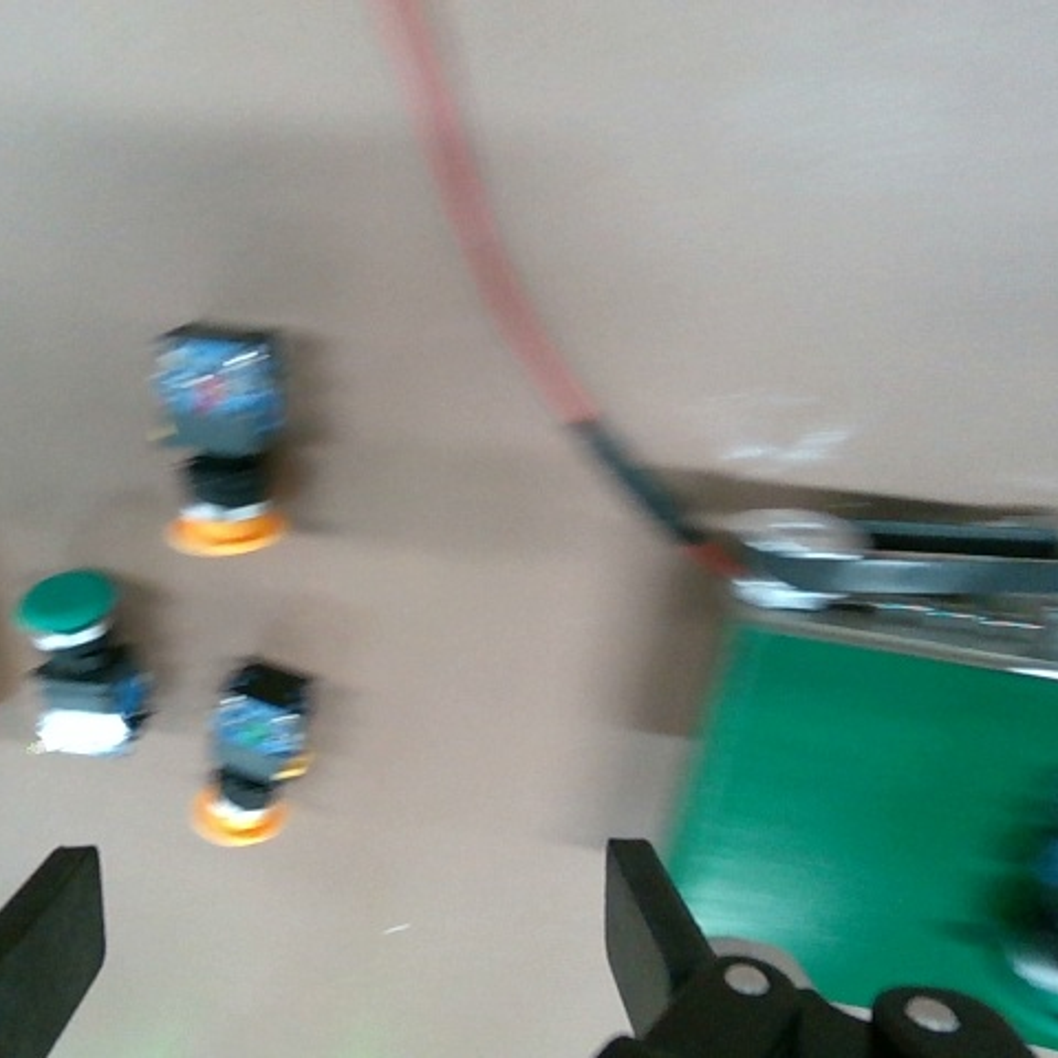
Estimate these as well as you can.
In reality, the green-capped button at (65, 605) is 0.039 meters wide.
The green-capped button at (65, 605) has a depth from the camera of 0.346 meters.
